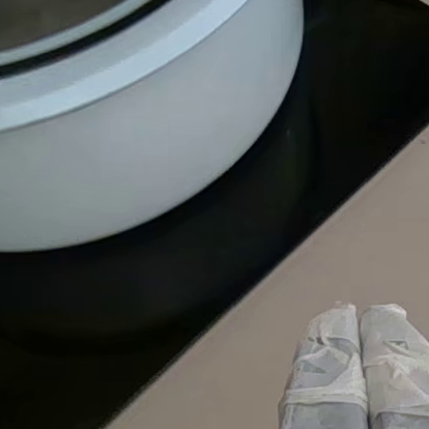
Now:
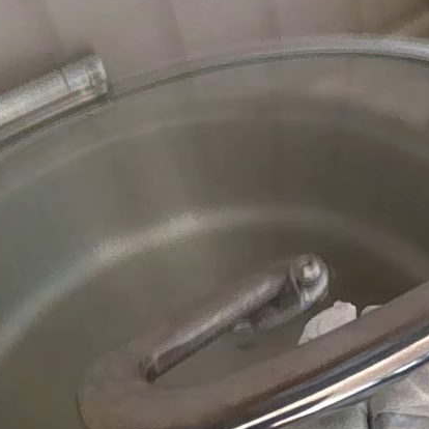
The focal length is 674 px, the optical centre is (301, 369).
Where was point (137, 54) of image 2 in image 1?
out of view
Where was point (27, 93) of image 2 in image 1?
out of view
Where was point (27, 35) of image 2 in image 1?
out of view
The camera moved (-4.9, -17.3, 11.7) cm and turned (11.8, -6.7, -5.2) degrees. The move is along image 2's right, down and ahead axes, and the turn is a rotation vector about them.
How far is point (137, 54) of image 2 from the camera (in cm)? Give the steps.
In image 1: out of view, so can't triangulate
Estimated depth: about 44.0 cm
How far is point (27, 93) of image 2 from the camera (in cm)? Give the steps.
In image 1: out of view, so can't triangulate
Estimated depth: about 38.3 cm
